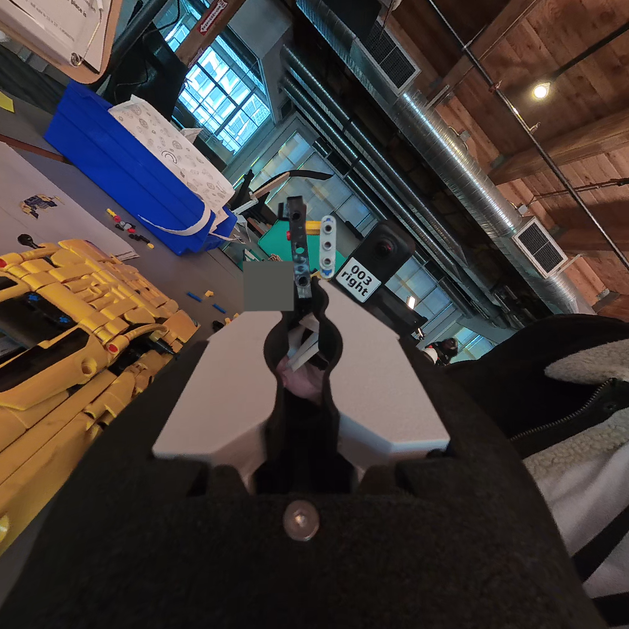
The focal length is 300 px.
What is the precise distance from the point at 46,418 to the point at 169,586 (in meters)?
0.121

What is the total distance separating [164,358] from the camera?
0.226 meters

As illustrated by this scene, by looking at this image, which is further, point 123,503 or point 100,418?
point 100,418

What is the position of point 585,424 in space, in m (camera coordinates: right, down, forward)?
(0.240, 0.098, 0.277)

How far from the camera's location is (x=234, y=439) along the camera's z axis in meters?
0.066

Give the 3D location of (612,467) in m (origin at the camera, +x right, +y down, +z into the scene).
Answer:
(0.239, 0.122, 0.250)

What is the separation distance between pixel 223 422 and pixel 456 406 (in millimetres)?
56

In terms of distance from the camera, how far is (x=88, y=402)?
0.470 feet

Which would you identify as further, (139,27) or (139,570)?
(139,27)

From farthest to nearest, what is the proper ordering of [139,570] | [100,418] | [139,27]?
1. [139,27]
2. [100,418]
3. [139,570]

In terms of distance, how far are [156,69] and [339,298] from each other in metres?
1.608

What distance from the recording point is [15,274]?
14.3cm

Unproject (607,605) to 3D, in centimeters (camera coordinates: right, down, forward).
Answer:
(18.6, 18.5, 20.0)

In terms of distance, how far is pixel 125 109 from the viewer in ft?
1.723

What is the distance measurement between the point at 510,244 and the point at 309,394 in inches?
167.39

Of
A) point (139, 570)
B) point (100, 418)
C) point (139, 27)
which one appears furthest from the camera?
point (139, 27)

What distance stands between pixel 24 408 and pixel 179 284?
350mm

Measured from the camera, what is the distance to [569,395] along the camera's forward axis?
30.9 centimetres

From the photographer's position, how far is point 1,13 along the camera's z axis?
0.245 meters

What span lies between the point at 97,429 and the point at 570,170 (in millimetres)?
4525

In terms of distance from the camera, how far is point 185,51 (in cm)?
351.0

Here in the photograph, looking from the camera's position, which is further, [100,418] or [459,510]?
[100,418]

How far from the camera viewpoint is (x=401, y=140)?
4968 millimetres
